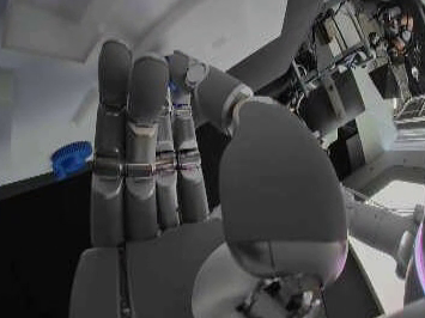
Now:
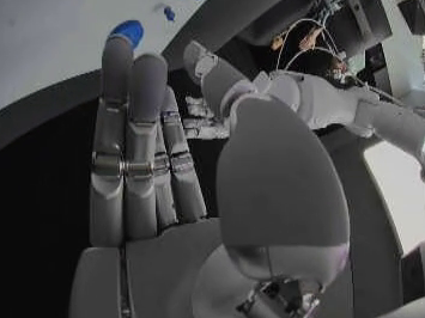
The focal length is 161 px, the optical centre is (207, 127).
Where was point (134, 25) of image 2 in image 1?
[80, 149]
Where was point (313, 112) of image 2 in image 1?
hidden
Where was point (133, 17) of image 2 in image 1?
[79, 139]
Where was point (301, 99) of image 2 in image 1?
hidden
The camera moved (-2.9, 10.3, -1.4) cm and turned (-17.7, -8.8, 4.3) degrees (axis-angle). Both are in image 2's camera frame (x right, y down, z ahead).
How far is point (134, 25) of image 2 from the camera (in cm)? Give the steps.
Same point in image 1: (80, 149)
Lens distortion: too large to triangulate
Estimated depth: about 21.5 cm
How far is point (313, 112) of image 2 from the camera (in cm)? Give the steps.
Same point in image 1: hidden, so can't triangulate
Estimated depth: about 31.4 cm
